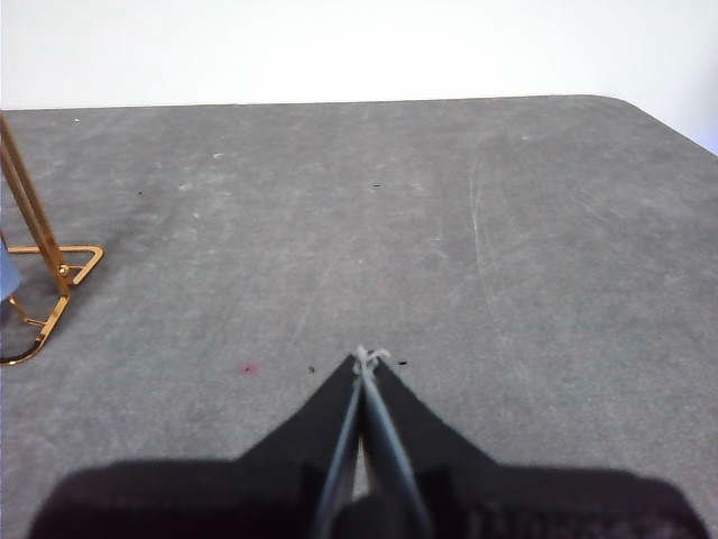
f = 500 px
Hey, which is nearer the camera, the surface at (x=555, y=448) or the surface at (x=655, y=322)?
The surface at (x=555, y=448).

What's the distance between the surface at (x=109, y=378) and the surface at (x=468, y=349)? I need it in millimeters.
205 mm.

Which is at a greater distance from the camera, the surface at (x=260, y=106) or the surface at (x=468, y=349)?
The surface at (x=260, y=106).

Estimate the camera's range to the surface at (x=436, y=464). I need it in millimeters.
79 mm.

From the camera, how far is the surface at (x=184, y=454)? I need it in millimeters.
244 mm.

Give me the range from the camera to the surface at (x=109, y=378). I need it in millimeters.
283 mm.

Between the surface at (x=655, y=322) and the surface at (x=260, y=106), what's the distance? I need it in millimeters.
566 mm.

